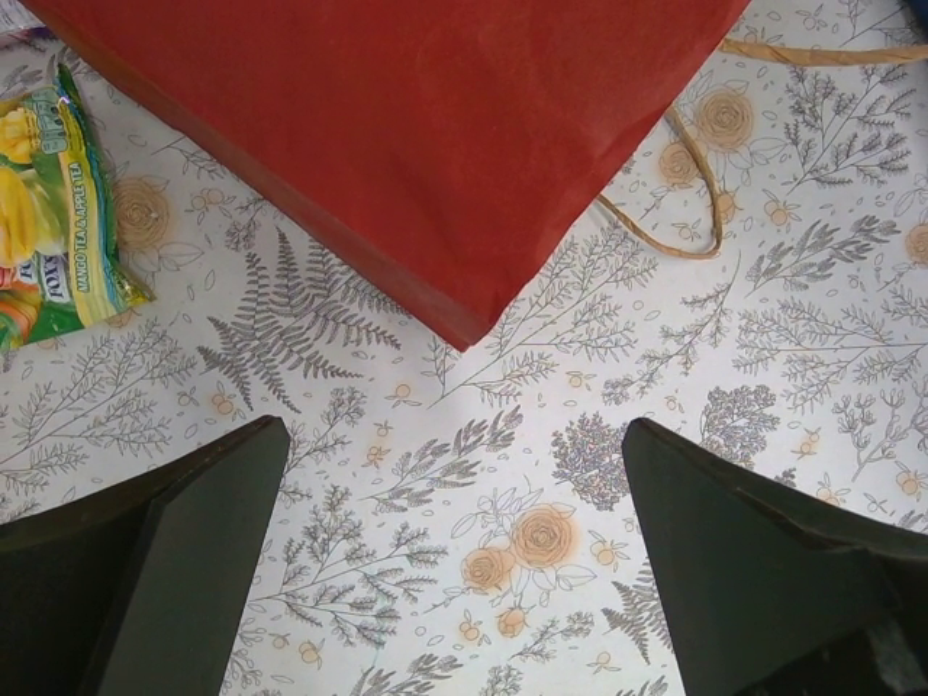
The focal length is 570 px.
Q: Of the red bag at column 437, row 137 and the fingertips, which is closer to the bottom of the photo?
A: The fingertips.
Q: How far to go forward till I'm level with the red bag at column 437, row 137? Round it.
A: 10 centimetres.
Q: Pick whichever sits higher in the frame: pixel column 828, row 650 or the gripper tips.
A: The gripper tips.
